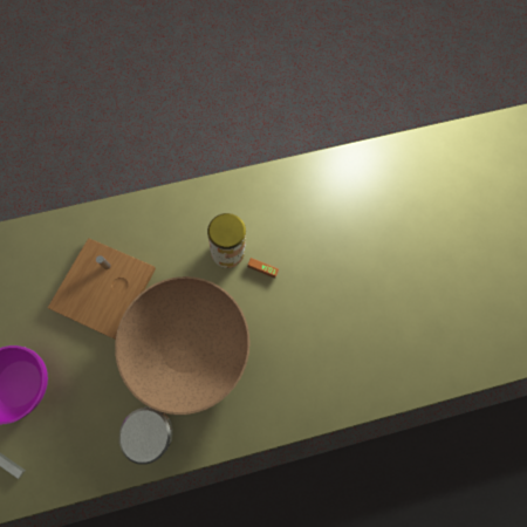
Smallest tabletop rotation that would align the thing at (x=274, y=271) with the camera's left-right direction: 22 degrees
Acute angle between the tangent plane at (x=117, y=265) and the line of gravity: 90 degrees
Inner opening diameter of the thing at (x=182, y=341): 21.8 centimetres
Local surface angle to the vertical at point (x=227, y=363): 53 degrees
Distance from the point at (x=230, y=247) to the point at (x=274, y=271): 13.2 centimetres
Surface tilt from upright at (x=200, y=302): 55 degrees
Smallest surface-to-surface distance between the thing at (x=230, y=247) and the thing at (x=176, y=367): 4.8 centimetres
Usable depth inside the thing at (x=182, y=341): 6.6 centimetres
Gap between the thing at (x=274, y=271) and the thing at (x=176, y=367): 8.4 centimetres
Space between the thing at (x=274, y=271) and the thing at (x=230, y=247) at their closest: 1.4 centimetres
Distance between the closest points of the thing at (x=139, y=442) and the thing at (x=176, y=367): 1.6 centimetres
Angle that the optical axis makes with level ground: 73 degrees
